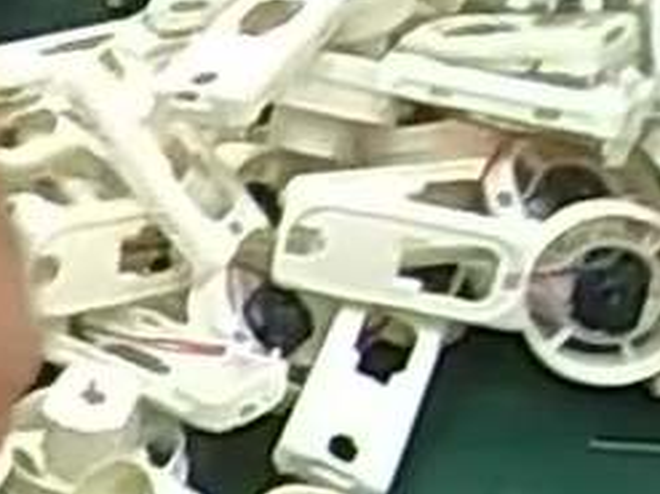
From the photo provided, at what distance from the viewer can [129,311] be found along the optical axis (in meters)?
0.418

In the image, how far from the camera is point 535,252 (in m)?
0.409

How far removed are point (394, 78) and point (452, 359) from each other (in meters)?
0.066

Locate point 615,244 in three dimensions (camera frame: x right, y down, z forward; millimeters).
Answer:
(63, -1, 420)

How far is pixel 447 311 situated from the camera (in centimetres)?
41.6

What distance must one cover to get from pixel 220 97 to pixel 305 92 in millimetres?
37

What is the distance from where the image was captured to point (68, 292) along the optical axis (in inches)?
15.86

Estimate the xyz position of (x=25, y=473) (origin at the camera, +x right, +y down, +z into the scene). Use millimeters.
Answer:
(-63, 47, 384)

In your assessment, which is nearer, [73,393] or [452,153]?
[73,393]

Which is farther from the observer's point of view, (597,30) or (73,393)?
(597,30)

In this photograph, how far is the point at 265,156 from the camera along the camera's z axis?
17.55 inches

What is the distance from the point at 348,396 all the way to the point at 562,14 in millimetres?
108

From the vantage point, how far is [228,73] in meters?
0.404

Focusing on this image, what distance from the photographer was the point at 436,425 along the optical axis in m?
0.429

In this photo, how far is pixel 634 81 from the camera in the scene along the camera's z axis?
1.423ft

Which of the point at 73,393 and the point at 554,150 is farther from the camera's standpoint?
the point at 554,150

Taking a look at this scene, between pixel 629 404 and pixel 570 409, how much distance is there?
0.043ft

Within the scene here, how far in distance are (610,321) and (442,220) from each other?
0.044m

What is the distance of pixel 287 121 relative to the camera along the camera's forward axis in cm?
43.9

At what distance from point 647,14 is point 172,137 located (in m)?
0.121

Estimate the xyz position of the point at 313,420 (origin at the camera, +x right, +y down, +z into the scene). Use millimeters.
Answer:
(-3, 37, 395)
